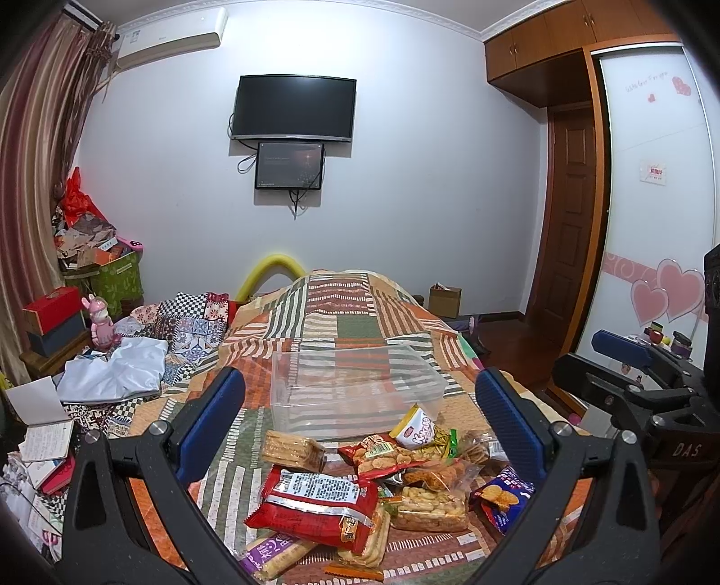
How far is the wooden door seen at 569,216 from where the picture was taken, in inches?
66.5 in
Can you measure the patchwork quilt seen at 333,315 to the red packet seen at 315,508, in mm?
569 mm
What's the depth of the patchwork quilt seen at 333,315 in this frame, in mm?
746 mm
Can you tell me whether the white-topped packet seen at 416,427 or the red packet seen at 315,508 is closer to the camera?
the red packet
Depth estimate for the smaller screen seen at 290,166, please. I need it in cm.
146.8 cm
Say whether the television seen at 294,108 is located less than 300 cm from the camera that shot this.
yes
